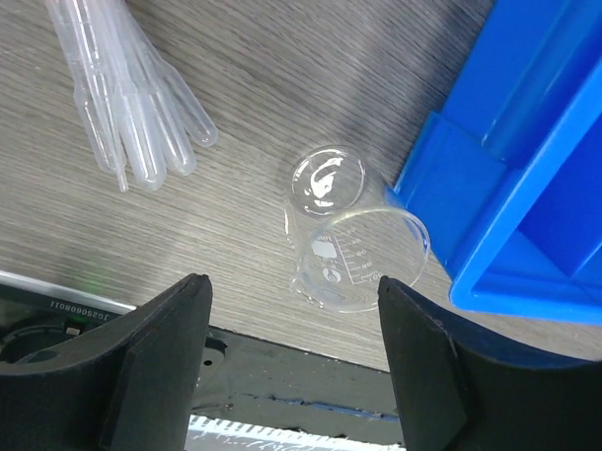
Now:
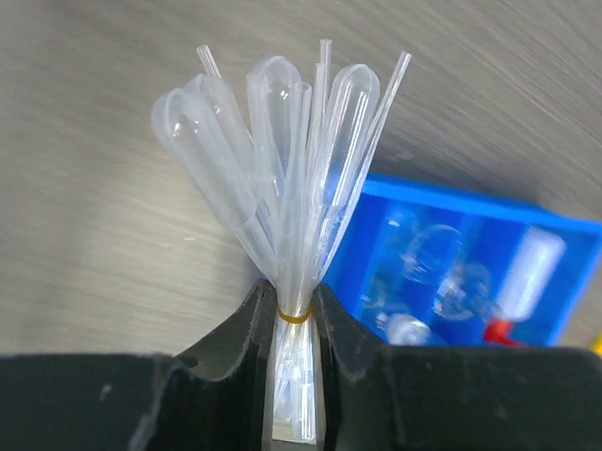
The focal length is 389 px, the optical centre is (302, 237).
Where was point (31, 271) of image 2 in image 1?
out of view
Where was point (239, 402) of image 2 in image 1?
on the gripper
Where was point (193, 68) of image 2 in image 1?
out of view
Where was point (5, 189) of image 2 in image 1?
out of view
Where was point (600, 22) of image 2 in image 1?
out of view
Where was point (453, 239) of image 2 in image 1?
out of view
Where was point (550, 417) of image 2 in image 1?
on the gripper
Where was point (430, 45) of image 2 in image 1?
out of view
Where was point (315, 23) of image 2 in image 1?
out of view
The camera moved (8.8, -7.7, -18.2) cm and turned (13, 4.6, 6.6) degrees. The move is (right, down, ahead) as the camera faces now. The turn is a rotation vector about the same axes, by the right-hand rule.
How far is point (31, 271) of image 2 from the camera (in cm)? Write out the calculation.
In image 1: out of view, so can't triangulate
Estimated depth: about 32.4 cm
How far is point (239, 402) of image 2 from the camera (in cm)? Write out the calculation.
In image 1: it moves with the camera, so can't triangulate
Estimated depth: about 5.0 cm
